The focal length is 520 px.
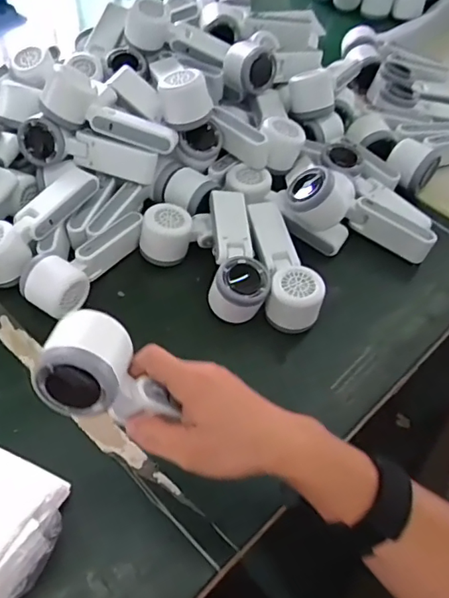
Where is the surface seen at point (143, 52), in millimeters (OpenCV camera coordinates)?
(-118, -352, 767)

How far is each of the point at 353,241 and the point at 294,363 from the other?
0.205 metres

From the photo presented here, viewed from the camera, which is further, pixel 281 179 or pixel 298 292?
pixel 281 179

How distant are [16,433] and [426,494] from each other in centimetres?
35.8

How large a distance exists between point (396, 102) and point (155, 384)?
63.3cm

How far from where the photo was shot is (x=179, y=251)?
619 mm

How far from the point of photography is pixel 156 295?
61.3 cm

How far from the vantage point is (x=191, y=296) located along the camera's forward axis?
613mm

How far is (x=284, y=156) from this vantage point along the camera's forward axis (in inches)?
27.51

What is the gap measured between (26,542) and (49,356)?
16.0cm

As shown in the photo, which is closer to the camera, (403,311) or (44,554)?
(44,554)

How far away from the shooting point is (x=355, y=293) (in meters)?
0.667

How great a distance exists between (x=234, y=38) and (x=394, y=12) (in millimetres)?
456

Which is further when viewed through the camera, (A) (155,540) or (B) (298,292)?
(B) (298,292)

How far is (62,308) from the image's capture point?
545mm

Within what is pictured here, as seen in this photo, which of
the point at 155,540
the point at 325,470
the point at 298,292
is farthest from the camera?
the point at 298,292

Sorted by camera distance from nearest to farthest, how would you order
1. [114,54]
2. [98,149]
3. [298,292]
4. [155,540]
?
[155,540]
[298,292]
[98,149]
[114,54]

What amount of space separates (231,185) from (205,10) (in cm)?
32.6

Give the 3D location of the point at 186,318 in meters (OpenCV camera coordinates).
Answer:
(-0.045, 0.024, 0.599)

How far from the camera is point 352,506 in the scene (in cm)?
35.8

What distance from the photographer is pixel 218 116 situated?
0.696 m

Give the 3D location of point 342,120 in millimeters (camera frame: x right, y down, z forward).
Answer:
(167, -255, 788)

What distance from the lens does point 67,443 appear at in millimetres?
479
